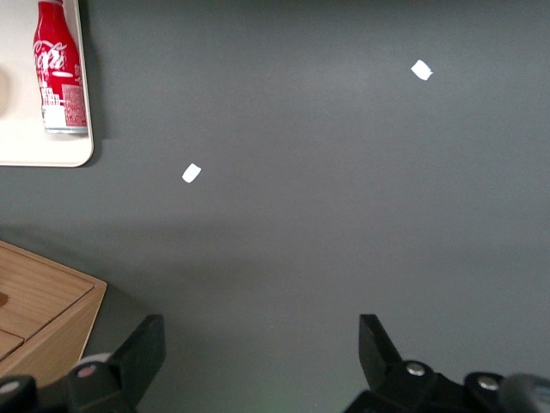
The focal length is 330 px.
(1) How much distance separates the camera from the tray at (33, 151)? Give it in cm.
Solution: 50.3 centimetres
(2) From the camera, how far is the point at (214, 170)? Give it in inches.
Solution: 20.1 inches
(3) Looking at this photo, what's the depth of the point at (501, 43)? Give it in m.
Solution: 0.477 metres
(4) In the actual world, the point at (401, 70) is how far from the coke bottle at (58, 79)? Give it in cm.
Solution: 47.8 centimetres
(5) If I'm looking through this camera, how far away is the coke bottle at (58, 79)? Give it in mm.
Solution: 438 millimetres
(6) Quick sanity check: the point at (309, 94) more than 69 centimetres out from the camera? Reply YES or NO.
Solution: NO
